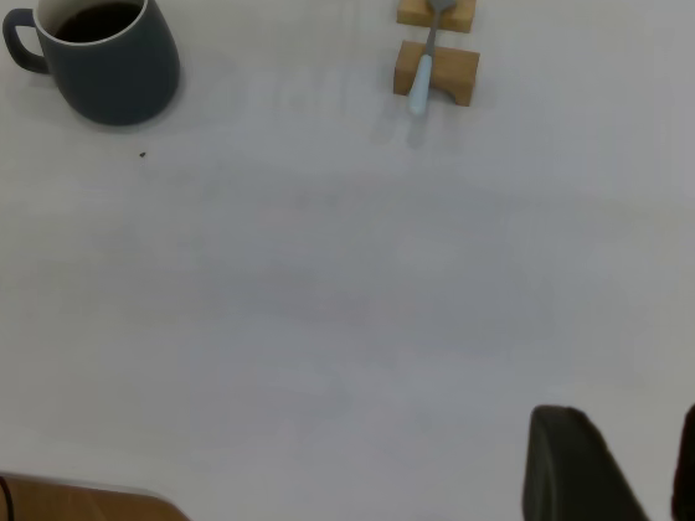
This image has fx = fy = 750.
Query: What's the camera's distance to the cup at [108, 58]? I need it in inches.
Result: ~20.1 in.
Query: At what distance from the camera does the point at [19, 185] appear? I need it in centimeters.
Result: ~54.5 cm.
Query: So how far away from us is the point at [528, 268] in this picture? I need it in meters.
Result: ~0.511 m.
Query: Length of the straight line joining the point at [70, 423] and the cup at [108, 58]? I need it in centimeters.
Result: ~24.2 cm.
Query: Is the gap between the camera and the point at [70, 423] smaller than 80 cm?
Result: Yes.
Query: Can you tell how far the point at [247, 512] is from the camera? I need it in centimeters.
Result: ~44.1 cm.
